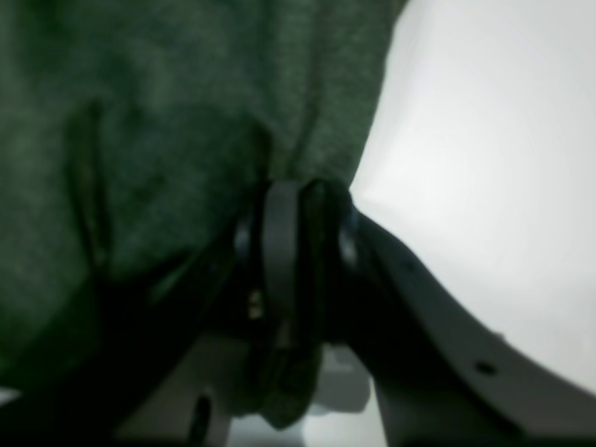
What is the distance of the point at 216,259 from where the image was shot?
8.7cm

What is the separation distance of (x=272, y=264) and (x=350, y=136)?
0.168 feet

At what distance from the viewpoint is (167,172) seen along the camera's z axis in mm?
125

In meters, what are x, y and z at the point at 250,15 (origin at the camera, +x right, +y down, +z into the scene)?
(-0.014, -0.062, 0.119)

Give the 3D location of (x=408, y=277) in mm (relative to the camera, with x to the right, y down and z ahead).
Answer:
(22, 11, 76)

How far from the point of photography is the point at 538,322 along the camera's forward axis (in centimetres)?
13.7

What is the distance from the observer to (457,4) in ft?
0.398

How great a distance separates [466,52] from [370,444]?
0.484 ft

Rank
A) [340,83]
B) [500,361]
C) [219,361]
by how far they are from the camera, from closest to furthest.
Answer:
[500,361] < [219,361] < [340,83]

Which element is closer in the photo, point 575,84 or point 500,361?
point 500,361

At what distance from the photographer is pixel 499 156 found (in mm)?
128

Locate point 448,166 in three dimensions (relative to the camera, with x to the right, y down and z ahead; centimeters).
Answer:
(5.1, -1.9, 13.0)

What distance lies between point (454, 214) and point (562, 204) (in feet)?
0.123

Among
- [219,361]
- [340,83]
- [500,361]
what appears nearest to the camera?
[500,361]

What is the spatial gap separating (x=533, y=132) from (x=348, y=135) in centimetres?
6.4

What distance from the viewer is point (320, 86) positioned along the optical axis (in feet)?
0.385

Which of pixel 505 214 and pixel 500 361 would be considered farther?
pixel 505 214

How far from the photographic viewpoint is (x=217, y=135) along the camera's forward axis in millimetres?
122

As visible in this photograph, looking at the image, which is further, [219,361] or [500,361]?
[219,361]

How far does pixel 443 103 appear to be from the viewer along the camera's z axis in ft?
0.416

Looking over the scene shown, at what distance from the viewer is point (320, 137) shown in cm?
12.0

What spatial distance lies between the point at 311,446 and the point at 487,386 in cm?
12.4
